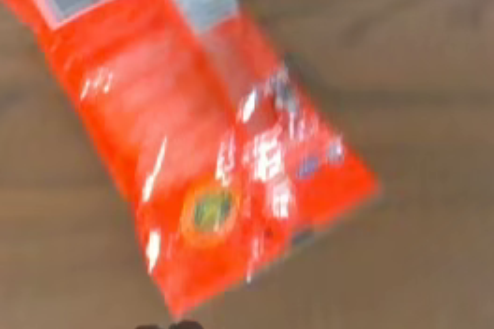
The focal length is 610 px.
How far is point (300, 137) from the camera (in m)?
0.28
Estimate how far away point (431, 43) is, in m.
0.32
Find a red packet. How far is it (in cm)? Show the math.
Pixel: (236, 171)
Endpoints: (96, 146), (273, 52)
Apparent size = √((273 − 96)² + (146 − 52)²) = 200 px
True size ≈ 9.5 cm
Depth = focal length × true size / apparent size = 610 × 9.5 / 200 = 29.0 cm
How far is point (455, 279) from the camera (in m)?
0.29
